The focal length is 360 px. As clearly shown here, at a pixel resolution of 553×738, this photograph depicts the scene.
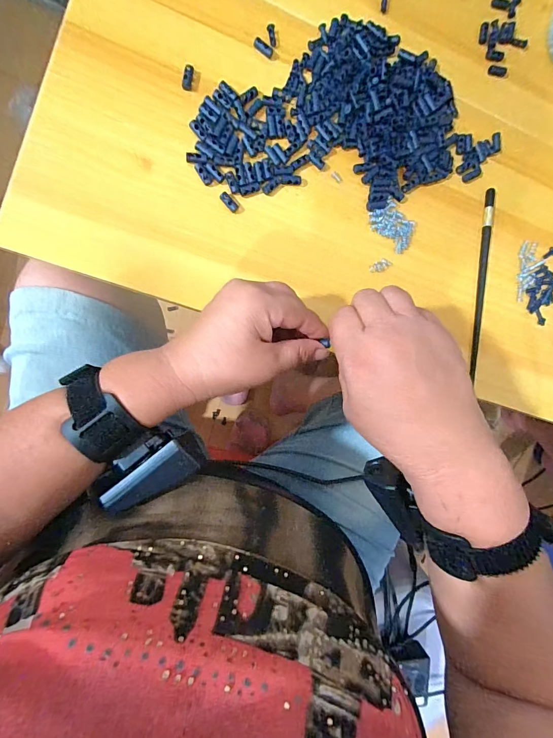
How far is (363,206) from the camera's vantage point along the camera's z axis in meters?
0.345

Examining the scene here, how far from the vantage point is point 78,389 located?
0.219 metres

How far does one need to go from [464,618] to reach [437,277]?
0.291 meters

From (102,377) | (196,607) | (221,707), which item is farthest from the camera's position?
(102,377)

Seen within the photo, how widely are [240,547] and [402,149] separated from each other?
0.375 meters

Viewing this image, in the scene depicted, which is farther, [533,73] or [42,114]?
[533,73]

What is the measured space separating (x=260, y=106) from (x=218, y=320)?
0.225 meters

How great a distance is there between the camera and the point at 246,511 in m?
0.255

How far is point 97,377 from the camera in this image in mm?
225

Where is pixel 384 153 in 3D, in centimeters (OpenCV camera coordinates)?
(10.3, -20.6, 33.9)

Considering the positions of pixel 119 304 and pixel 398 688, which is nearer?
pixel 398 688

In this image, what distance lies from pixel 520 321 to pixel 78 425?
0.425 meters

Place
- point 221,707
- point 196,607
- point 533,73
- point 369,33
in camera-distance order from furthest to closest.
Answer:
point 533,73
point 369,33
point 196,607
point 221,707

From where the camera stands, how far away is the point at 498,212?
372mm

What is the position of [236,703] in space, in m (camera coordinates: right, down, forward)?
(-0.017, 0.138, 0.147)

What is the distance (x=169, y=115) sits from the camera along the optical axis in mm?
306

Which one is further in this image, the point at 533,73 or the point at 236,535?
the point at 533,73

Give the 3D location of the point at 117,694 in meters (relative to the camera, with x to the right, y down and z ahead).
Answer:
(-0.061, 0.124, 0.135)

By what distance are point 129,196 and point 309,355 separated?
21.0 cm

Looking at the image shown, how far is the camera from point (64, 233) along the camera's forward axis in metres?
0.295

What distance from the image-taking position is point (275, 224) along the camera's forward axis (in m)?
0.330

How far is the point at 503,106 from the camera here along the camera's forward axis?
0.367 metres
